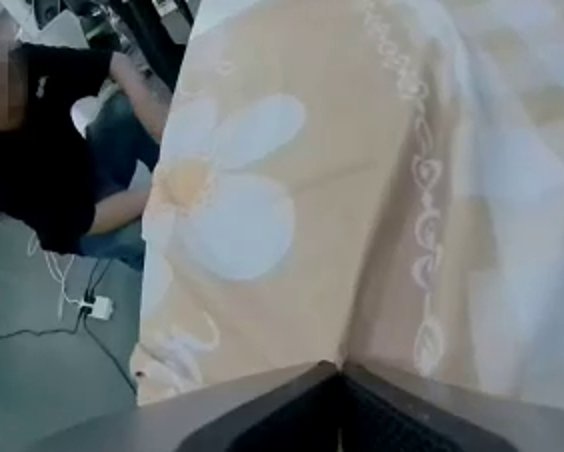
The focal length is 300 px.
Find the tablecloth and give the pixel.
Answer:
(547, 113)

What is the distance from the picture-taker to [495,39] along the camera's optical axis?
0.177m

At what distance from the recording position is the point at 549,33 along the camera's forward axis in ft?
0.519

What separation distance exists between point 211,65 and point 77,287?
5.086ft

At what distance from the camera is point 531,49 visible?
0.525 feet

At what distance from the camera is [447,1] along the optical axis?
21.5 cm

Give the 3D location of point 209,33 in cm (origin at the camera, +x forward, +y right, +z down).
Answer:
(35.0, -10.0, -24.4)

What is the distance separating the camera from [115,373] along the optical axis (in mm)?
1107

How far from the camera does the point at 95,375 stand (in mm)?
1149

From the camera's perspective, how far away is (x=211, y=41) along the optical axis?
0.337 meters

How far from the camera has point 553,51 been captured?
151 millimetres

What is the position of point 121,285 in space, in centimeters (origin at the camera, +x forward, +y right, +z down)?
(127.7, -70.8, 25.6)
